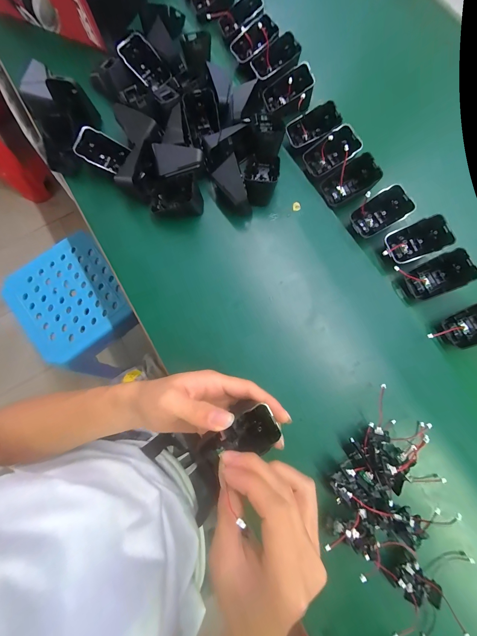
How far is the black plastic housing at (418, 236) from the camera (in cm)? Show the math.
Edge pixels: (380, 256), (449, 227)
Real size ≈ 9.3 cm
Size in the image = √((449 - 380)² + (256 - 227)²) = 75 px
Focal length ≈ 250 px
Distance from the camera = focal length × real size / size in the image = 250 × 9.3 / 75 = 31.0 cm
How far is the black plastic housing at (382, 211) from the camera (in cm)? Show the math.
Edge pixels: (353, 231), (406, 194)
Real size ≈ 8.4 cm
Size in the image = √((406 - 353)² + (231 - 194)²) = 65 px
Distance from the camera = focal length × real size / size in the image = 250 × 8.4 / 65 = 32.3 cm
